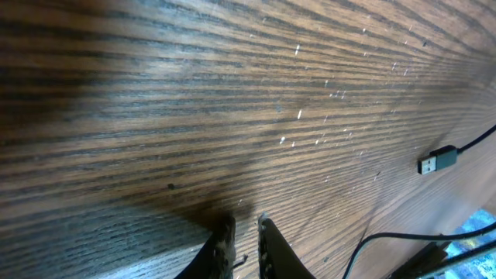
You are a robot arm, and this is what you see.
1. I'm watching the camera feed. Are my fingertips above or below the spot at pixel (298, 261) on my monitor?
In the photo, the fingertips are above the spot at pixel (298, 261).
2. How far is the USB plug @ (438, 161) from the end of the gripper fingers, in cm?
The USB plug @ (438, 161) is 17.5 cm away.
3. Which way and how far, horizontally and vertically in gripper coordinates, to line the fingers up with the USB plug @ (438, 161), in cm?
It's 14.5 cm right and 2.7 cm down.
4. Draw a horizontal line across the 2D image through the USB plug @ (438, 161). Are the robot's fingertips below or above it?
In the 2D image, the robot's fingertips are below the USB plug @ (438, 161).
